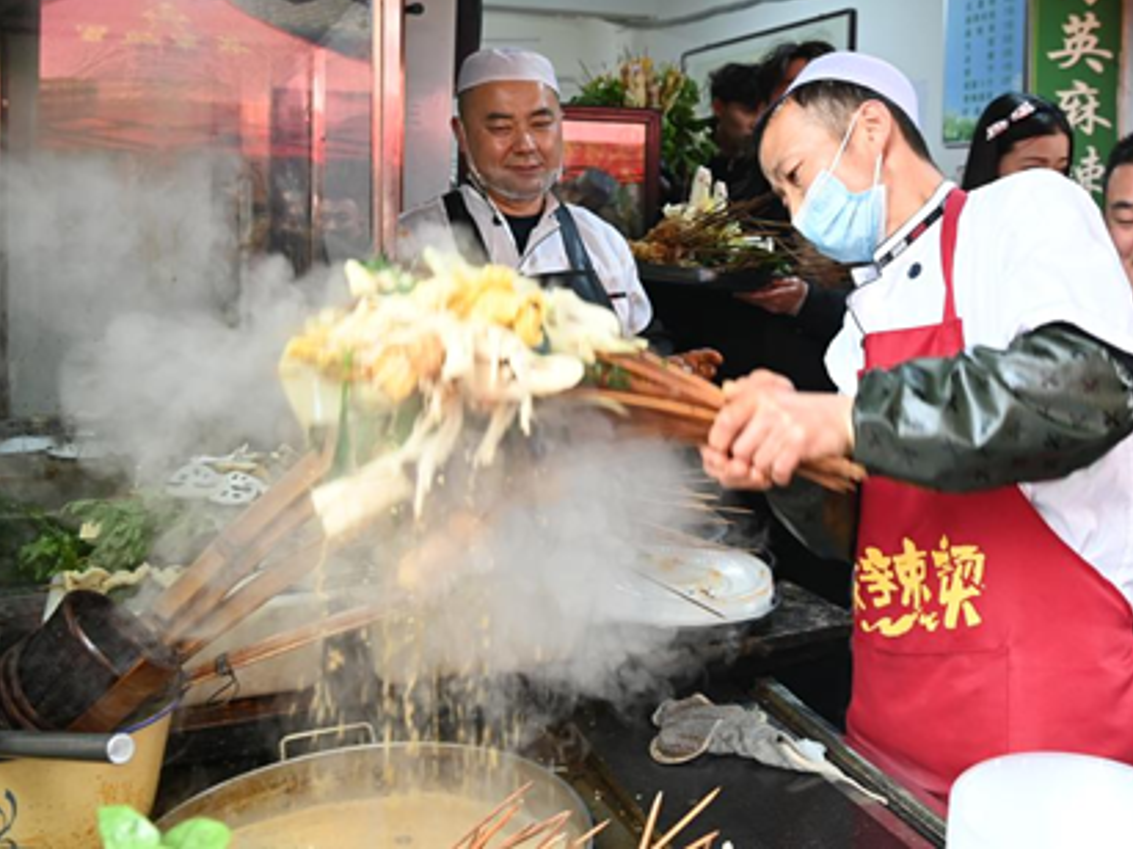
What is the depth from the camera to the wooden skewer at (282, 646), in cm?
203.7
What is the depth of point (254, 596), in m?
1.729
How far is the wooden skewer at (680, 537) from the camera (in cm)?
292.1
